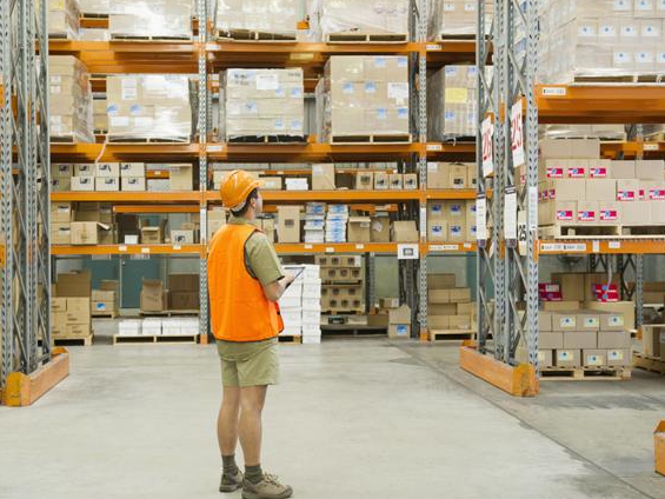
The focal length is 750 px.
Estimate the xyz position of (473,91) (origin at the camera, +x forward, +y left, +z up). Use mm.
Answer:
(11253, -2083, 2341)

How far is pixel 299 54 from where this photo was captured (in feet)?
37.2

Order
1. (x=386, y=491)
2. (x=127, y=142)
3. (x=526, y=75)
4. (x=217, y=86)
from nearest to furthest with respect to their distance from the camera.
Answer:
(x=386, y=491)
(x=526, y=75)
(x=127, y=142)
(x=217, y=86)

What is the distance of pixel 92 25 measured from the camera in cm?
1225

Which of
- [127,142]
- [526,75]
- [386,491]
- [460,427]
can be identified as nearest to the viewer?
[386,491]

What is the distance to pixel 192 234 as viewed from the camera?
36.3ft

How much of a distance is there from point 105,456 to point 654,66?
614 centimetres

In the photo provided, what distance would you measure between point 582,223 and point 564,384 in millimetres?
1625

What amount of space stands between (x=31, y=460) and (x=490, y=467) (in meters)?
2.93

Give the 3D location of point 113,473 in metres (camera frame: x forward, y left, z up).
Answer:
(4.53, 1.34, -1.37)

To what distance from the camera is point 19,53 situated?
697 cm

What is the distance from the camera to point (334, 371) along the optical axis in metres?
8.40

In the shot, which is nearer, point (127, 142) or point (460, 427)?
point (460, 427)

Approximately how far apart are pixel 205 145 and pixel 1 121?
459 centimetres

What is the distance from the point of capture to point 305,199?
11145 mm

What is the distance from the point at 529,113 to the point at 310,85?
28.7 feet

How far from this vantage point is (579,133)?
11021 mm

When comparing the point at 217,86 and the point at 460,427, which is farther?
the point at 217,86

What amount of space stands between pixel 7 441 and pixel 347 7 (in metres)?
7.85

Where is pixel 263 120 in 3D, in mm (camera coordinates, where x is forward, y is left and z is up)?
(10587, 982, 1819)

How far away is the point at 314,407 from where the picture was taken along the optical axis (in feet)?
21.1

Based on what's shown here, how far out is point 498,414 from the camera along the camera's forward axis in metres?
6.17

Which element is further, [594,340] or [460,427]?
[594,340]
